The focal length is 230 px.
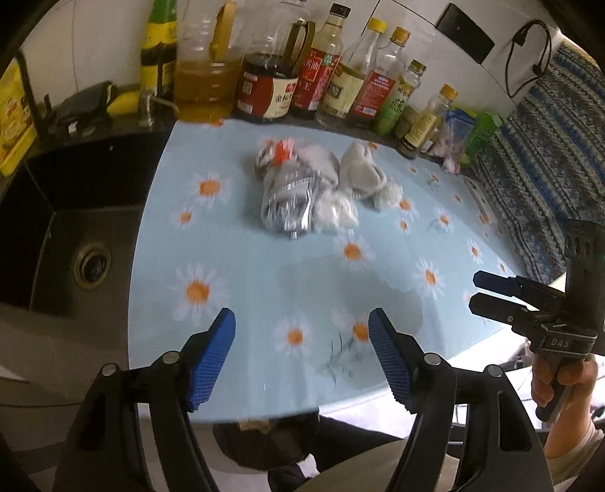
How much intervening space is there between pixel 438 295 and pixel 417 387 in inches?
11.28

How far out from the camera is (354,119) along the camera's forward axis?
434 millimetres

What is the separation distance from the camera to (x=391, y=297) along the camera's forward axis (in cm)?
27.5

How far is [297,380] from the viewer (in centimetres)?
20.0

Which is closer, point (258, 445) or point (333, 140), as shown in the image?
point (333, 140)

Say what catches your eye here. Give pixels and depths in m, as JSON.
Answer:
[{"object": "bottles", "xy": [333, 83], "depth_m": 0.341}, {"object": "tablecloth", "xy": [246, 273], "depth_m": 0.236}]

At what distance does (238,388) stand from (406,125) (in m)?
0.574

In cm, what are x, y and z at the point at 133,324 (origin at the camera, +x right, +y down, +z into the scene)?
(-16.3, 6.8, 17.3)

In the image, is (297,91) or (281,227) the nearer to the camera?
(281,227)

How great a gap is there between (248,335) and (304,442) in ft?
1.534

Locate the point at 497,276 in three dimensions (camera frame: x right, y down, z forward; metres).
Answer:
(0.210, 0.026, 0.187)

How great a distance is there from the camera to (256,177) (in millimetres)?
302

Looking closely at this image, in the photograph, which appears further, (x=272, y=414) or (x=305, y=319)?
(x=305, y=319)

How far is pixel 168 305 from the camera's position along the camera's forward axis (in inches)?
7.66

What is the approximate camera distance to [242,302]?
0.724 feet

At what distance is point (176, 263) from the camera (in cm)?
21.6

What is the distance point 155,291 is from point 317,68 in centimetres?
41.1

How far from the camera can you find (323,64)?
0.999 feet
